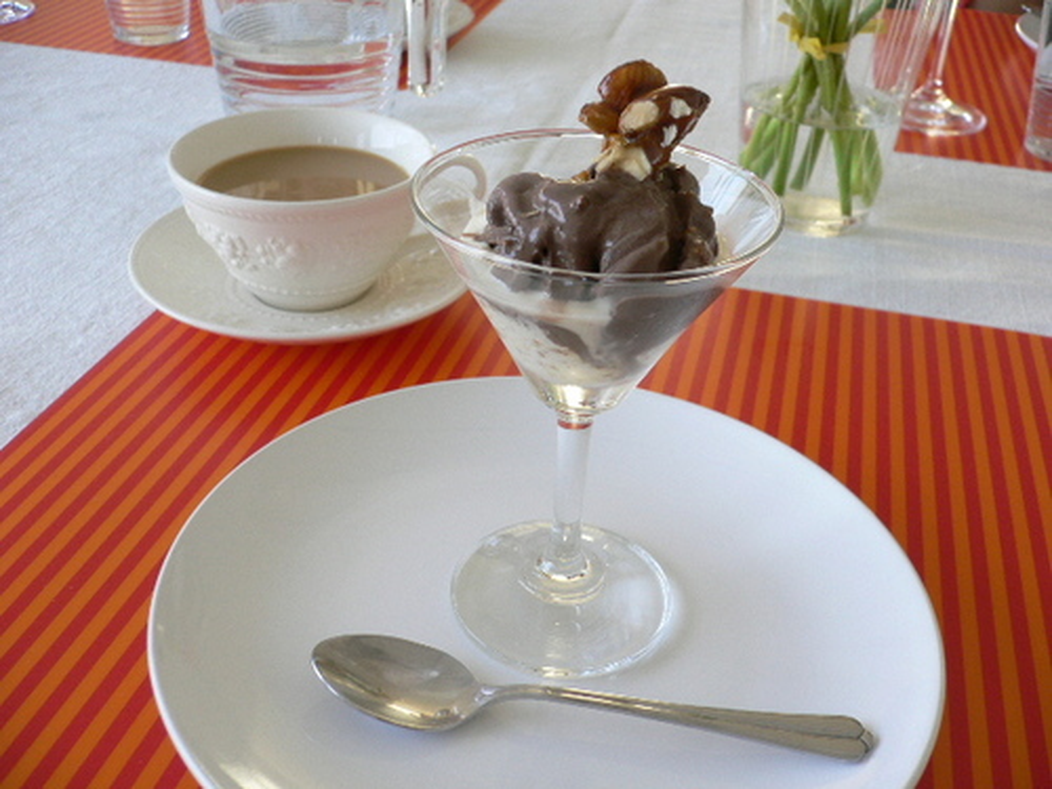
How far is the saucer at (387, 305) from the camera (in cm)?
49.1
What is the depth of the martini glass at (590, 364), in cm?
29.4
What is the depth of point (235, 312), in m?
0.48
